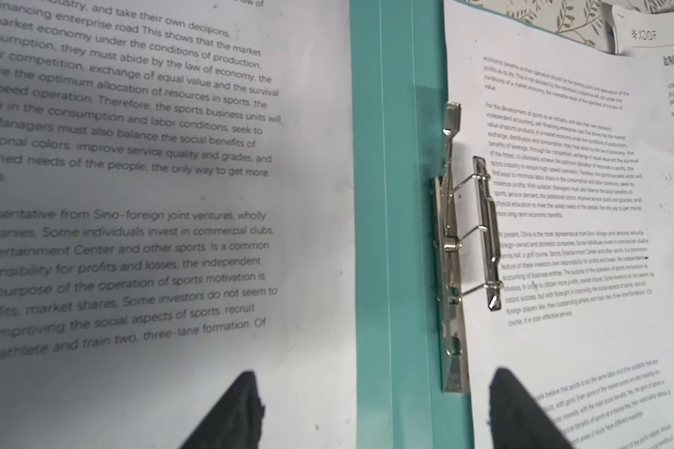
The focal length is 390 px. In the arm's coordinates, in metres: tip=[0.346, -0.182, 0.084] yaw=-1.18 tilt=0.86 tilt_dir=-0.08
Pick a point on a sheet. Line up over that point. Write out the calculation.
Sheet: at (88, 160)
Where the gripper would land: (289, 356)
Gap right in the image: about -0.075 m
Gap up in the image: about 0.063 m
Image right, in the arm's axes = (cos(yaw), sin(yaw)) = (cos(-1.18), sin(-1.18)) = (0.381, -0.925)
Image up, in the arm's axes = (-sin(yaw), cos(yaw)) = (0.925, 0.381)
Move = gap right * image right + gap up * image up = -0.075 * (0.381, -0.925) + 0.063 * (0.925, 0.381) = (0.030, 0.093) m
Goal = tip + move = (0.346, -0.182) + (0.030, 0.093) = (0.376, -0.089) m
Length of the move = sqrt(0.030^2 + 0.093^2) = 0.098 m
Lined up to begin with (within 0.02 m)? 0.098 >= 0.02, so no
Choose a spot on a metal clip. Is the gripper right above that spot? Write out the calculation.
Metal clip: at (451, 311)
Where the gripper would land: (289, 356)
Gap right in the image: about 0.077 m
Gap up in the image: about 0.013 m
Image right, in the arm's axes = (cos(yaw), sin(yaw)) = (cos(-1.18), sin(-1.18)) = (0.381, -0.925)
Image up, in the arm's axes = (-sin(yaw), cos(yaw)) = (0.925, 0.381)
Move = gap right * image right + gap up * image up = 0.077 * (0.381, -0.925) + 0.013 * (0.925, 0.381) = (0.041, -0.066) m
Goal = tip + move = (0.346, -0.182) + (0.041, -0.066) = (0.387, -0.248) m
Length of the move = sqrt(0.041^2 + (-0.066)^2) = 0.078 m
Lined up (within 0.02 m)? 0.078 >= 0.02, so no
